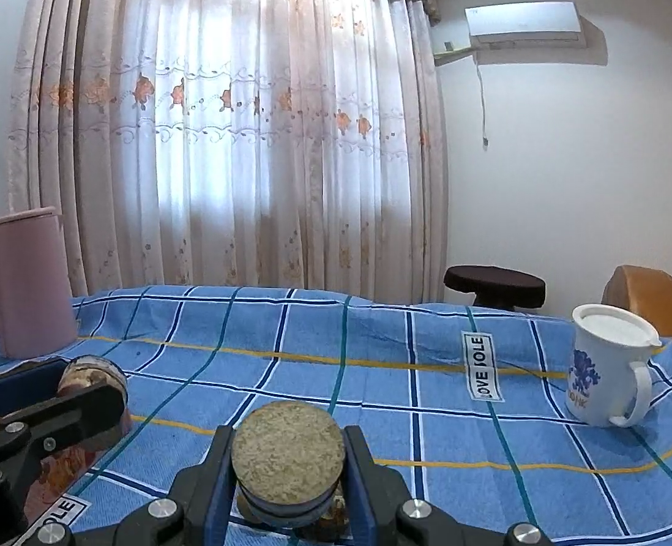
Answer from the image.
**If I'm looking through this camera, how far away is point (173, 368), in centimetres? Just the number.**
39.4

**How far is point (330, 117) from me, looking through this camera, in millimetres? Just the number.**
1670

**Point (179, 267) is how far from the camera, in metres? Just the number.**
1.252

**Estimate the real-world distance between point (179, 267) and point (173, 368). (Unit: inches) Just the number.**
37.0

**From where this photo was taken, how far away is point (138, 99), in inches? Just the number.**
40.9

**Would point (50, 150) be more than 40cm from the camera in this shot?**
Yep

